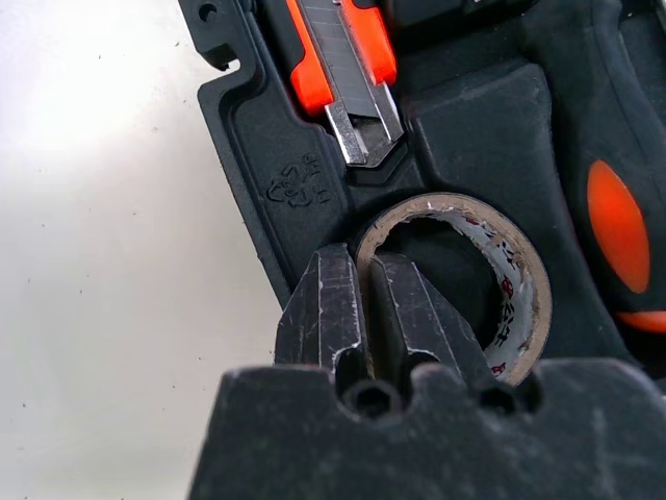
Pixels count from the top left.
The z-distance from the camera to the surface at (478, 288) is 10.3 centimetres.
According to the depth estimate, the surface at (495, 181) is 10.0 centimetres from the camera.
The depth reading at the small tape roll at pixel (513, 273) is 9.9 centimetres.
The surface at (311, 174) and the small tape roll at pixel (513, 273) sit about 5.5 centimetres from each other.
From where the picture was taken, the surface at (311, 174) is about 10.0 centimetres away.
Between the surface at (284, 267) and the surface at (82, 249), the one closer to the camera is the surface at (284, 267).
